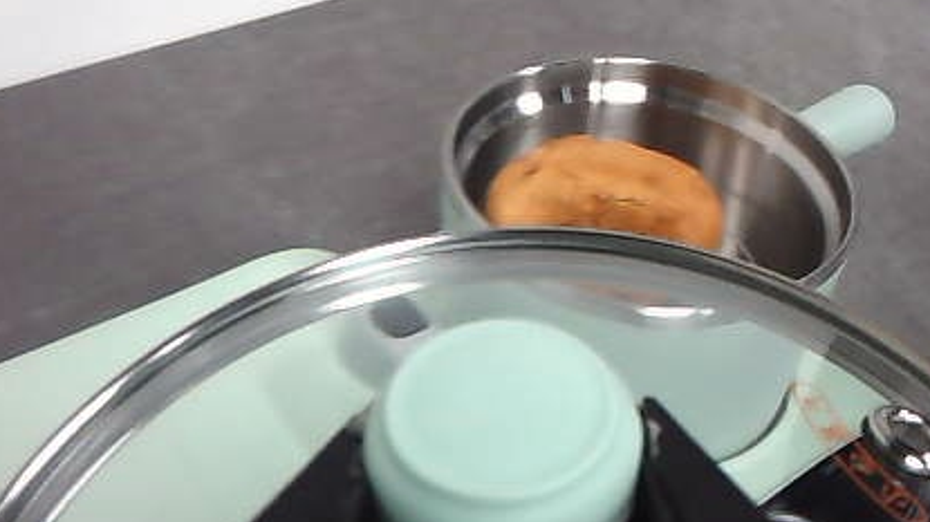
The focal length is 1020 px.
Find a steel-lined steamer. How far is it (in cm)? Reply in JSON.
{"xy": [825, 220], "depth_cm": 40.3}
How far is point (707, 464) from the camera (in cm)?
10.2
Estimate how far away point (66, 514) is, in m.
0.16
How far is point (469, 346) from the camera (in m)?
0.12
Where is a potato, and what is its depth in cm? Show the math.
Location: (601, 193)
Edges: (497, 174), (721, 199)
Span in pixels = √((721 − 497)² + (199 − 174)²) = 225 px
Physical span ≈ 9.0 cm
Depth = focal length × physical span ÷ span in pixels = 1020 × 9.0 ÷ 225 = 40.8 cm
